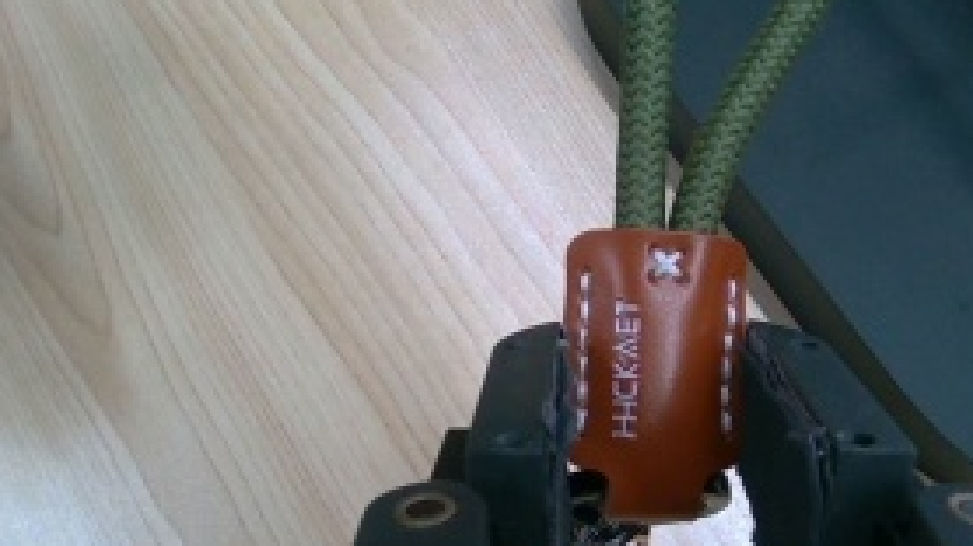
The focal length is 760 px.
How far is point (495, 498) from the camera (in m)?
0.08
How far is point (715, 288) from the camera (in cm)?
9.8
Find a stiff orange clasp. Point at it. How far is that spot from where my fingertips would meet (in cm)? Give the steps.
Where the fingertips would meet: pixel (649, 401), depth ≈ 11.2 cm
Stiff orange clasp: pixel (656, 281), depth ≈ 9.7 cm
Forward = object depth - fingertip depth = 9.7 - 11.2 = -1.5 cm
Right of the fingertips ≈ 0.0 cm
Down from the fingertips ≈ -1.6 cm
Total distance = √(forward² + right² + down²) = √((-1.5)² + 0.0² + (-1.6)²) = 2.2 cm
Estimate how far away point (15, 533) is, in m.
0.22
